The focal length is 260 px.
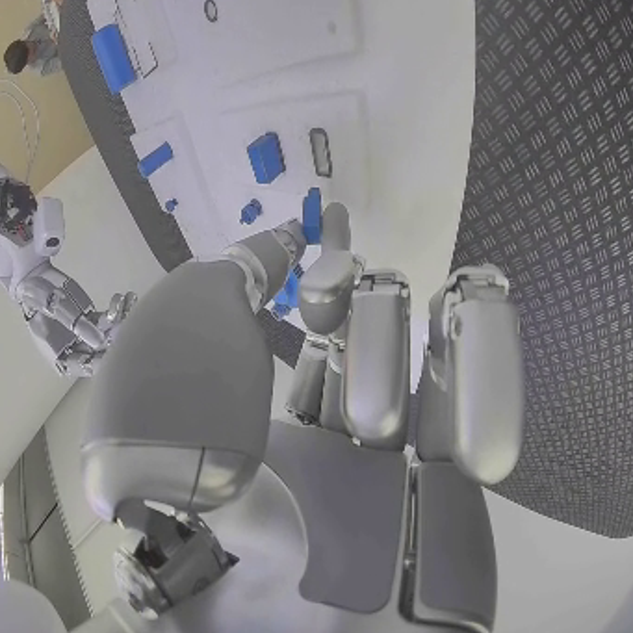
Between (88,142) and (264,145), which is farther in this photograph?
(88,142)

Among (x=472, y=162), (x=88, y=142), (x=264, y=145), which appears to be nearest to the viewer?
(x=472, y=162)

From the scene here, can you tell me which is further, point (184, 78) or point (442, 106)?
point (184, 78)

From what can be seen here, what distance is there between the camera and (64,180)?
791 mm

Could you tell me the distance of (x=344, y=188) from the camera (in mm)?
139

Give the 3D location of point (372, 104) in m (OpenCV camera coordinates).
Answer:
(0.029, -0.078, 0.101)

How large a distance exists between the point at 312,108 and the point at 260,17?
4.9 centimetres

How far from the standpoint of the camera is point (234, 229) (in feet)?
0.835

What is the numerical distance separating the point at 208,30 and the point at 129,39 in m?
0.125

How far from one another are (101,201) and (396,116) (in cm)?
158.0

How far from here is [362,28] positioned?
7.8 cm

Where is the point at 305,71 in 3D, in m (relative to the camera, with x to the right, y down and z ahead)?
(-0.002, -0.099, 0.103)

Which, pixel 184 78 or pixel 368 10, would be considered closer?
pixel 368 10

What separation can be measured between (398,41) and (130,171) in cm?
49.0

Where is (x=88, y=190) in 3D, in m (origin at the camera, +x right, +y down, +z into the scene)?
(-1.229, -0.529, 0.919)

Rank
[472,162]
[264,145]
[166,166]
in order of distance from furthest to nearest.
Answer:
1. [166,166]
2. [264,145]
3. [472,162]

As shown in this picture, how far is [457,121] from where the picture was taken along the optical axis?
0.086 m

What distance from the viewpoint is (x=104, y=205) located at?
1.022m

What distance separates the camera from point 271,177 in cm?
14.5

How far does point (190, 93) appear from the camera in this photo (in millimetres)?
153

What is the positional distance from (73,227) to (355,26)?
5.153 ft

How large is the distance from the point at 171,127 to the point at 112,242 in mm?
1412

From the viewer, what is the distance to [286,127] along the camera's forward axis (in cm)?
13.0
